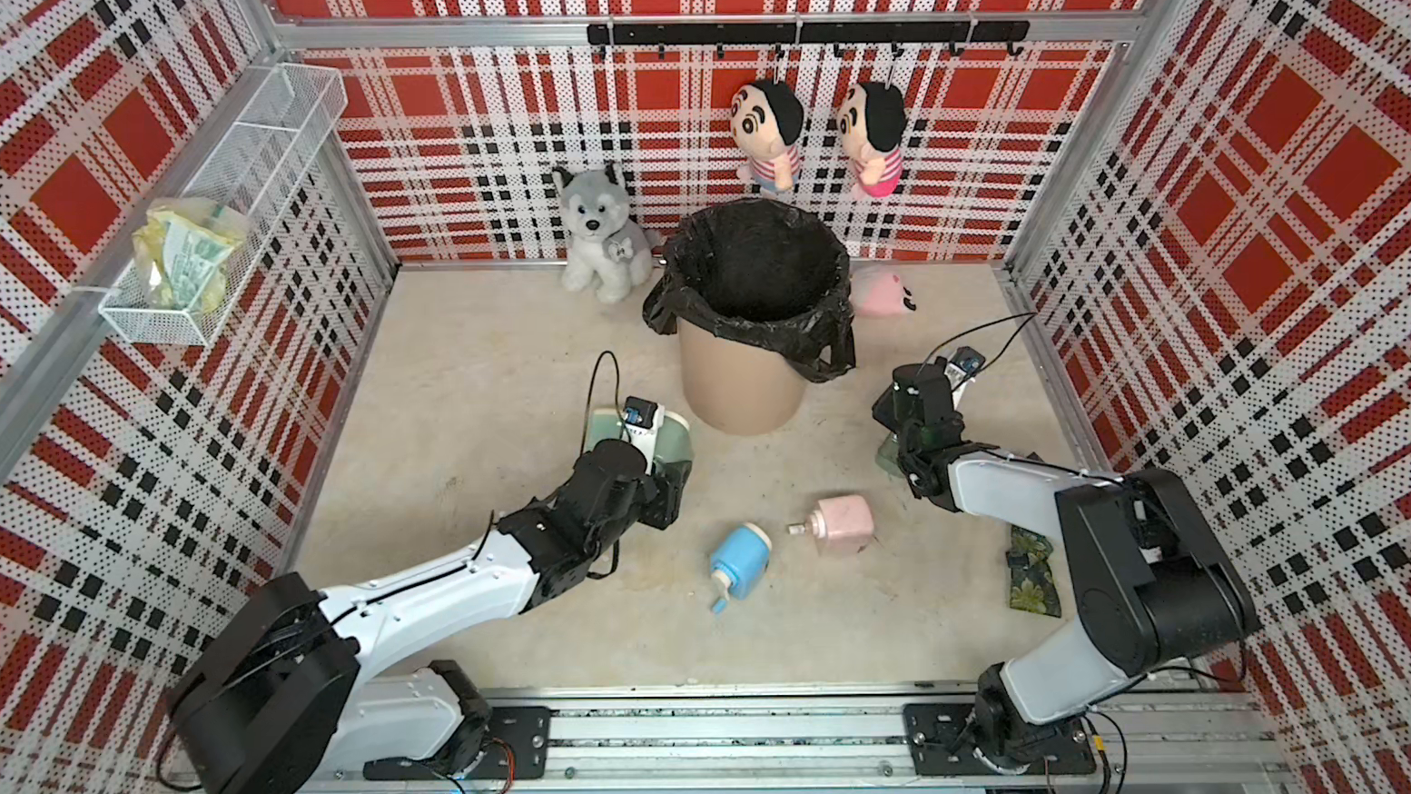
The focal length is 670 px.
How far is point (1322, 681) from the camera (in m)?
0.69
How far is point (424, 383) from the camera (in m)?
1.07
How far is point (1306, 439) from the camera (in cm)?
70.5
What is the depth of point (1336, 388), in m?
0.68
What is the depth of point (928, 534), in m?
0.91
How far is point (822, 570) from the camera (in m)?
0.89
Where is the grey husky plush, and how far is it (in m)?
(609, 253), 1.110 m
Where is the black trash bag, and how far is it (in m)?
(760, 269), 0.988 m
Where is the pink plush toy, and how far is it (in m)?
(884, 295), 1.096 m
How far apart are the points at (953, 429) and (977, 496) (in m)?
0.11
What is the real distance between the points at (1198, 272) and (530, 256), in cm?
105.0
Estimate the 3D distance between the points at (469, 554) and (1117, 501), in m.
0.52
